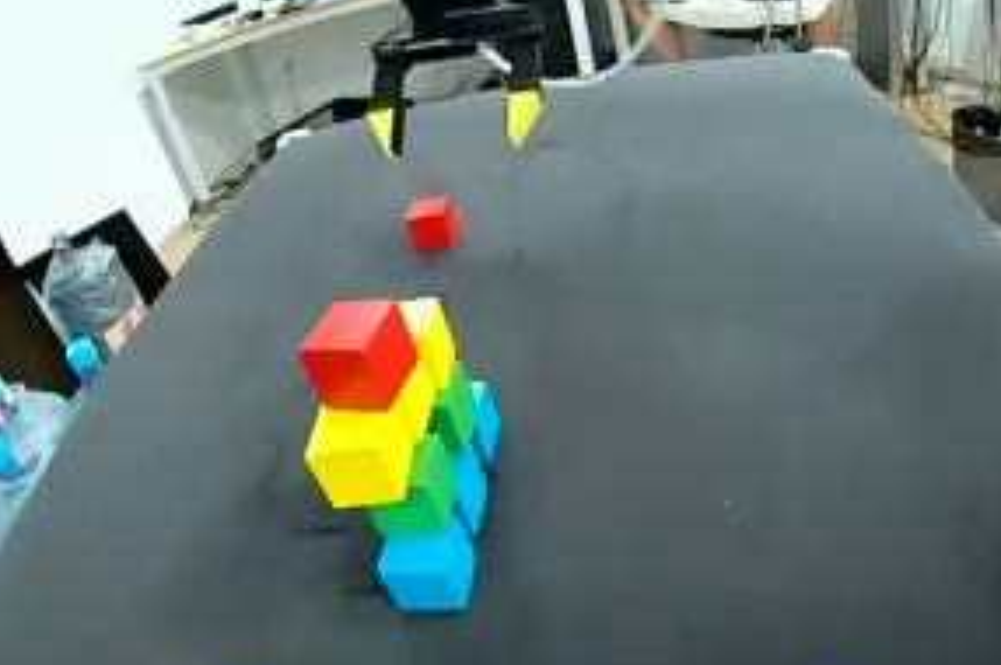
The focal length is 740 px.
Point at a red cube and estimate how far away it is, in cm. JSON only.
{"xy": [355, 355], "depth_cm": 25.5}
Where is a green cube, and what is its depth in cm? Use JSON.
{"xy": [425, 512], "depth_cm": 29.1}
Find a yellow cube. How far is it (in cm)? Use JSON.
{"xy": [355, 449], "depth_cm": 26.2}
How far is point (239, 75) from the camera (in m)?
3.027
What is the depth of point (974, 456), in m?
0.305
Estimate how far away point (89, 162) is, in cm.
226.3
